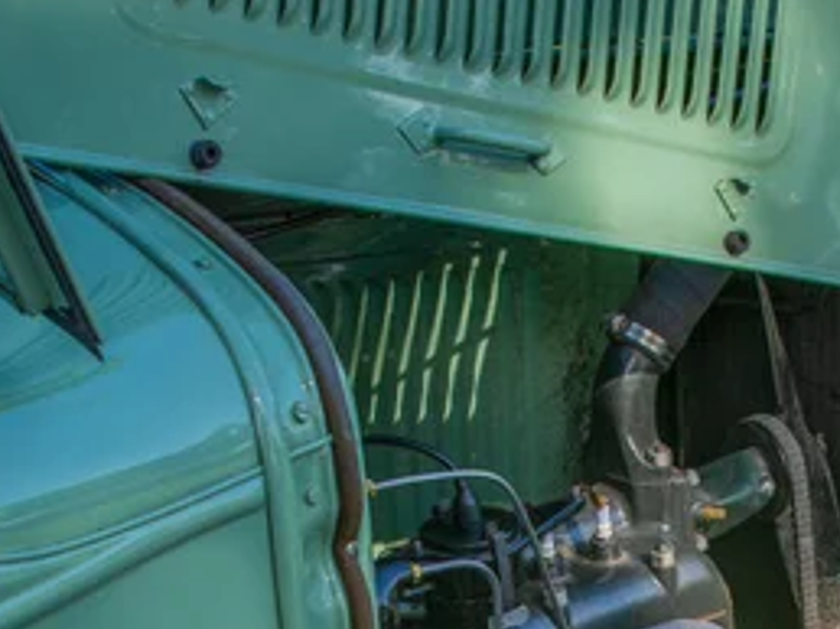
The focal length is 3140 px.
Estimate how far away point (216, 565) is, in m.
1.718
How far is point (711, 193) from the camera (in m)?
2.147
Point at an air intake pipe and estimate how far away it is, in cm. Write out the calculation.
Location: (639, 389)
Edges: (636, 519), (662, 259)
Size in the image = √((662 − 636)² + (519 − 259)²) = 261 px
Real size ≈ 19.0 cm
Depth = focal length × real size / size in the image = 3140 × 19.0 / 261 = 228.6 cm
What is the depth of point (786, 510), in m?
2.423
